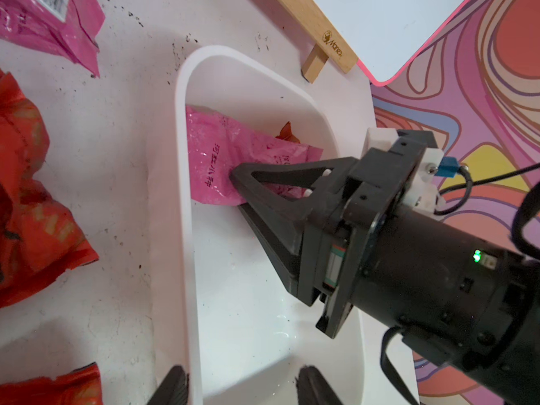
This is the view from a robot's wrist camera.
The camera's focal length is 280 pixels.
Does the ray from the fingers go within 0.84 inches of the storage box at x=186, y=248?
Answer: No.
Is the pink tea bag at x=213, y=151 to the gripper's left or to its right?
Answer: Left.
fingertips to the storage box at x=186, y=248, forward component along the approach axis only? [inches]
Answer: 2.0 inches.
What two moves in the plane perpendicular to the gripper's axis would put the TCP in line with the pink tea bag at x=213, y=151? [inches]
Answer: Left by 0.7 inches, up by 1.8 inches.
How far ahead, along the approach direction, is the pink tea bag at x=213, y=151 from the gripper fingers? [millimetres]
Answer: 123 millimetres.
